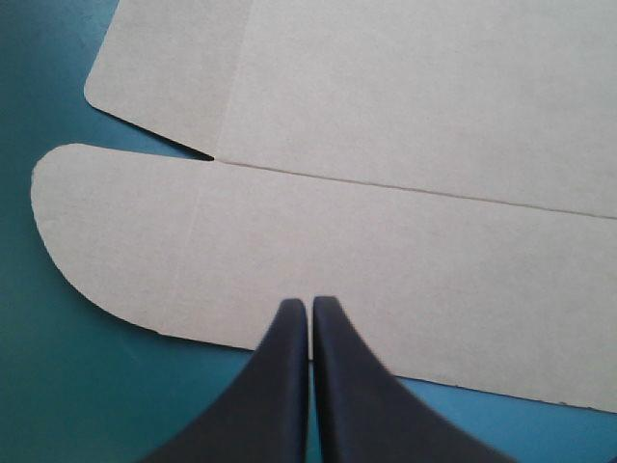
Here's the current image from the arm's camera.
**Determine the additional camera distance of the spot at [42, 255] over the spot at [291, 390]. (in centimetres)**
Approximately 16.9 cm.

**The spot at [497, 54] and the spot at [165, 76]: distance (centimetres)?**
Approximately 20.9 cm.

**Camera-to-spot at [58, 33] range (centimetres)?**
Approximately 30.8 cm.

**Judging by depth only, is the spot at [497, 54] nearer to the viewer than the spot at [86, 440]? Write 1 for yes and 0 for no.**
0

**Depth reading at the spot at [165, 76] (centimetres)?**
Approximately 29.5 cm.

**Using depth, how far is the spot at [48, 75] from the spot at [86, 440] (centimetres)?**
Approximately 21.0 cm.

